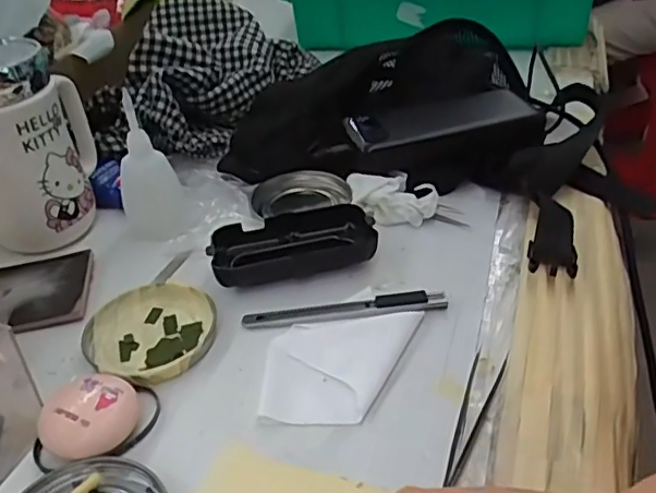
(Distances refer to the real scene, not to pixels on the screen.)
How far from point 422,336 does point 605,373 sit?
0.332ft

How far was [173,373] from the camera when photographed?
1.184 feet

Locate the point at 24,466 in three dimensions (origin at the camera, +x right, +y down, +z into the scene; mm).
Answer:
(-154, 111, 321)

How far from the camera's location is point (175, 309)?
0.408 m

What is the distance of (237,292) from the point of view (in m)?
0.410

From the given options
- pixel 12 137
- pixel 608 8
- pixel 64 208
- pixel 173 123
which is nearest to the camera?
pixel 12 137

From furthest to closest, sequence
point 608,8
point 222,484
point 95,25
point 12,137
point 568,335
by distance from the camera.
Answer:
1. point 608,8
2. point 95,25
3. point 12,137
4. point 568,335
5. point 222,484

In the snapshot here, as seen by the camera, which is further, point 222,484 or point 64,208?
point 64,208

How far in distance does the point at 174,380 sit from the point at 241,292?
7.4 centimetres

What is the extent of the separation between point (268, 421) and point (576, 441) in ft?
0.508

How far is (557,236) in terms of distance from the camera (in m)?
0.414

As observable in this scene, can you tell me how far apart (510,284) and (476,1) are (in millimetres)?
434

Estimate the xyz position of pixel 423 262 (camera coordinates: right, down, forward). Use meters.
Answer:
(0.067, 0.011, 0.444)

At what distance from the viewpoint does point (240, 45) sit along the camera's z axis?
0.635 meters

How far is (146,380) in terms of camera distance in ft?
1.157

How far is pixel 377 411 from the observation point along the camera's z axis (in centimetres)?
33.2

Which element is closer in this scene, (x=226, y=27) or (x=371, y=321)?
(x=371, y=321)

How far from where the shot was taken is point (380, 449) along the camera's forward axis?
315 mm

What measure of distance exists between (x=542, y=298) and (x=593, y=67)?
405 mm

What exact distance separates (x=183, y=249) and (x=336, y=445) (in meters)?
0.203

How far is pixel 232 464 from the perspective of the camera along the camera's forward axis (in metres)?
0.313

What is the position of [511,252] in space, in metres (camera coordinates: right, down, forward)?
(0.127, 0.004, 0.438)
